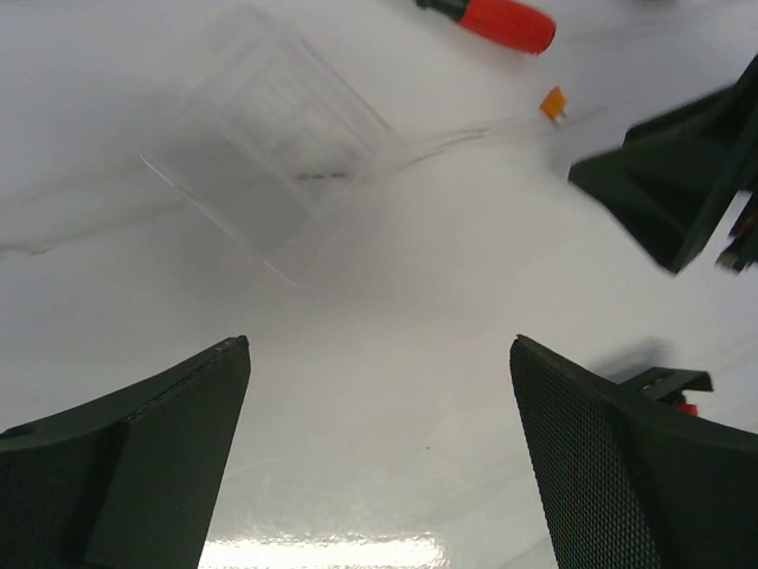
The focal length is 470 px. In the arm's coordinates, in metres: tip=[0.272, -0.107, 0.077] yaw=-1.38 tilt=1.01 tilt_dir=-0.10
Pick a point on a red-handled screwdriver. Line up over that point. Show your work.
Red-handled screwdriver: pixel (514, 24)
Spot straight below the gripper: (301, 334)
Error right in the picture ~ 0.112 m
Error up in the picture ~ 0.168 m
Picture right, in the arm's axes = (cos(yaw), sin(yaw)) = (cos(-1.38), sin(-1.38)) = (0.190, -0.982)
Picture up, in the arm's axes = (-sin(yaw), cos(yaw)) = (0.982, 0.190)
Move = error right * picture right + error up * picture up = 0.112 * (0.190, -0.982) + 0.168 * (0.982, 0.190) = (0.186, -0.078) m
Target = tip + move = (0.272, -0.107) + (0.186, -0.078) = (0.458, -0.185) m
Length of the move = sqrt(0.186**2 + (-0.078)**2) = 0.202 m
Lined up before moving (within 0.02 m)? 0.202 >= 0.02, so no
